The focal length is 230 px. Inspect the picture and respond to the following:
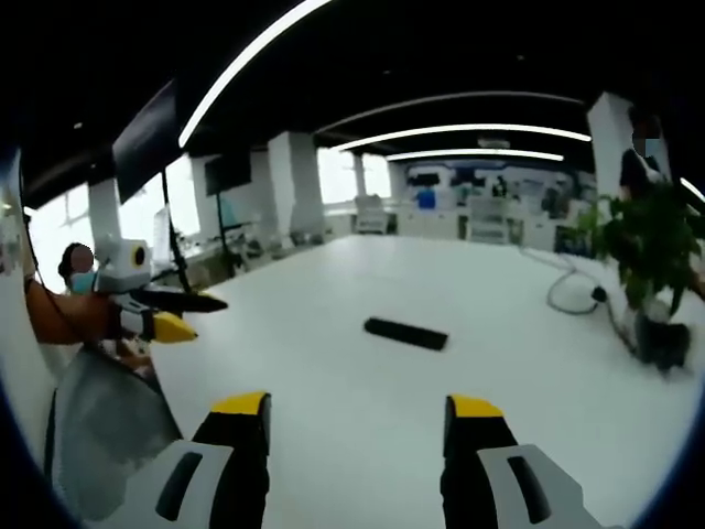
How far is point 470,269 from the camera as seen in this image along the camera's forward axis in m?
0.660

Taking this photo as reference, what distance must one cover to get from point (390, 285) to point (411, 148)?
4.999 m

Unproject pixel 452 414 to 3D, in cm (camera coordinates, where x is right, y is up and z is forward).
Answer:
(4.2, -5.7, 8.3)

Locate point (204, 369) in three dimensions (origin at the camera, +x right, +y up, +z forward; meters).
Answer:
(-0.261, -0.152, 0.324)

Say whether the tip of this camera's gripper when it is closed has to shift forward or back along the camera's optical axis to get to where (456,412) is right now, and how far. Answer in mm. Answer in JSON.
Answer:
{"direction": "back", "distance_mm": 46}

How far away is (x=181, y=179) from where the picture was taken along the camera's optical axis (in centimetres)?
269.9

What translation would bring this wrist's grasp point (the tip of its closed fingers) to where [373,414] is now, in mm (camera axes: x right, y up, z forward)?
(12, -100, 113)

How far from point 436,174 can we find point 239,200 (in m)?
3.883

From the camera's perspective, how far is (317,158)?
3932 millimetres

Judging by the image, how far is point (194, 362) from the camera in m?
0.342

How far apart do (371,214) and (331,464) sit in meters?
3.171

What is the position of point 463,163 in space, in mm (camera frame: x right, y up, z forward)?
(2172, 2368, 3860)

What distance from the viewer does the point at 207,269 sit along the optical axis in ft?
6.415

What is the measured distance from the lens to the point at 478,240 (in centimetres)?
236.8

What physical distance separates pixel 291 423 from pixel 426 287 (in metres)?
0.448

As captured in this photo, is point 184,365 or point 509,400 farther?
point 184,365

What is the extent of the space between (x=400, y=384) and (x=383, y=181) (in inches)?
211.31

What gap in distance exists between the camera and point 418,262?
75.5 centimetres

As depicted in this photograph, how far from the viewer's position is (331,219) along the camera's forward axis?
3550 millimetres

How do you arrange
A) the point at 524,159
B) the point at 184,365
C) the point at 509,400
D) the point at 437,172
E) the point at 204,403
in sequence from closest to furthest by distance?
1. the point at 509,400
2. the point at 204,403
3. the point at 184,365
4. the point at 524,159
5. the point at 437,172

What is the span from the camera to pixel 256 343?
0.400 metres

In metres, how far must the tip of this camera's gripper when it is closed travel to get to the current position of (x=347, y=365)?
0.217

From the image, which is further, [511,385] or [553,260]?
[553,260]

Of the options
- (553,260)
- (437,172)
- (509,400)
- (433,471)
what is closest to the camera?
(433,471)

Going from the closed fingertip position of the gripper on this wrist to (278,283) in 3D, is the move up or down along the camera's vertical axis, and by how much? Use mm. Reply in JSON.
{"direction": "up", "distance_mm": 50}

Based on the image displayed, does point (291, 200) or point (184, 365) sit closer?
point (184, 365)

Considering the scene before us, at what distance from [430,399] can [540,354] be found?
0.683ft
